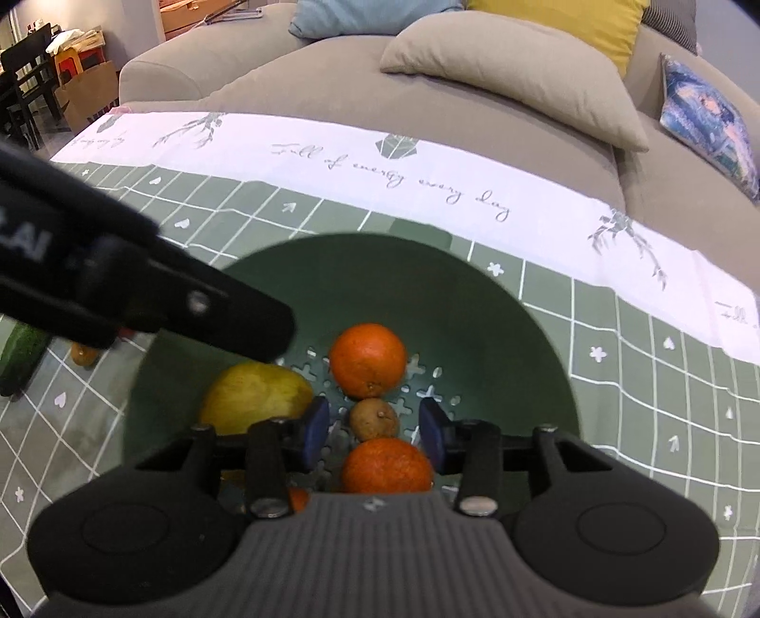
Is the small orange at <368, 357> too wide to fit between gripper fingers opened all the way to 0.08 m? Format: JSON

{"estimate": false}

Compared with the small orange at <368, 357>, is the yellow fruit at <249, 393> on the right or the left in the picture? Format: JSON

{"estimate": "left"}

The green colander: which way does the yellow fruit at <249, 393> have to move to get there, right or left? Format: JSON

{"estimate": "right"}

